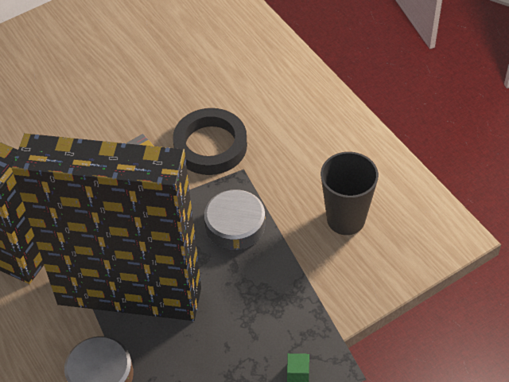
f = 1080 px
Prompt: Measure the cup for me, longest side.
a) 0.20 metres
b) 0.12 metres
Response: b)

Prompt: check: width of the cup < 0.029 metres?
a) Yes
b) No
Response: b)

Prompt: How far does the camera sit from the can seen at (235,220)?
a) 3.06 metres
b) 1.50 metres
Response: b)

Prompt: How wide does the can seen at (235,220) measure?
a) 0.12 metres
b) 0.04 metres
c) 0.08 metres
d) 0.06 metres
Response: c)

